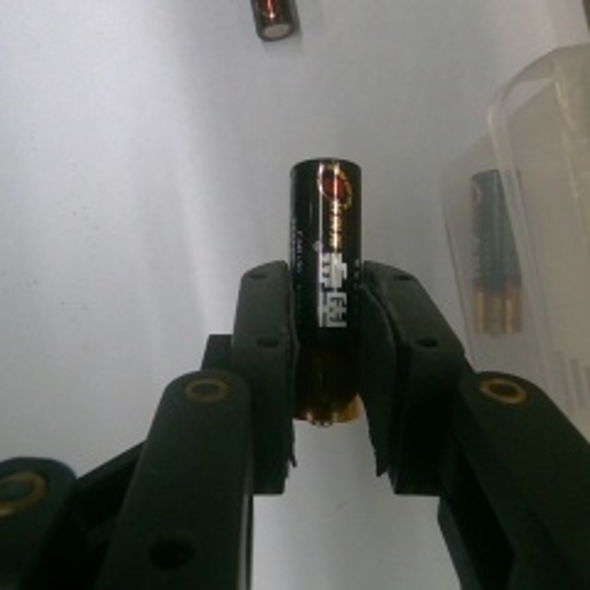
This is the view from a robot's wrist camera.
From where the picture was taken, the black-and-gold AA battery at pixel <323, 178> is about 9 cm away.
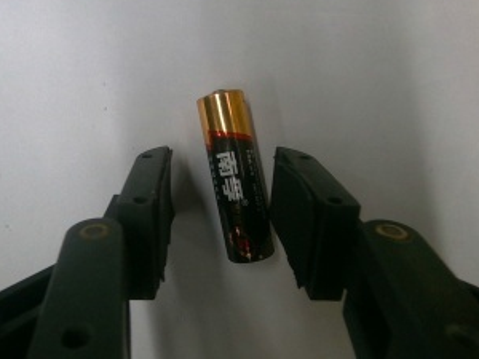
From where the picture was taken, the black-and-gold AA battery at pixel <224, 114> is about 10 cm away.
